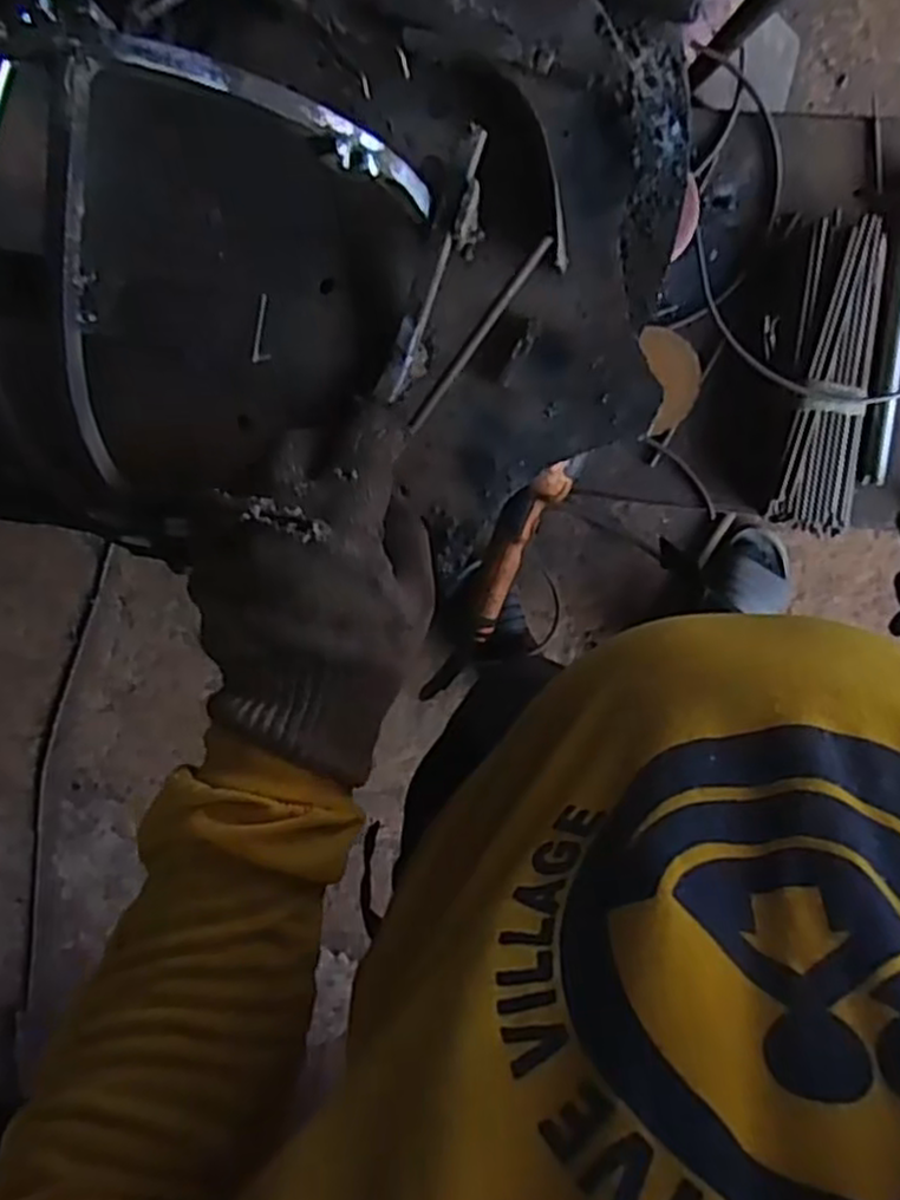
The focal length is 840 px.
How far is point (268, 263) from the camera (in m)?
0.30
